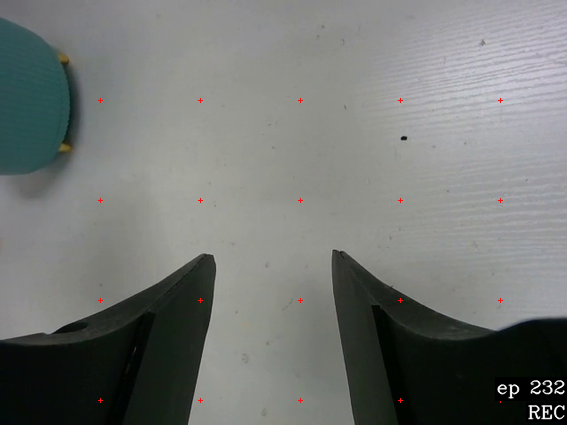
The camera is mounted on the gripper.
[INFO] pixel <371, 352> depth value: 8 centimetres
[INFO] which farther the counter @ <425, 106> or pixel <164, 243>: pixel <164, 243>
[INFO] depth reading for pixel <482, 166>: 21 centimetres
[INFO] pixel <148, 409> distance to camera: 8 centimetres
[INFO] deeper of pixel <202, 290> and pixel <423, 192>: pixel <423, 192>
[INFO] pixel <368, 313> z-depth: 9 centimetres
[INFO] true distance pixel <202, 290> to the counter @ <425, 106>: 18 centimetres
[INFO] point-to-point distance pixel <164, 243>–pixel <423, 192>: 22 centimetres
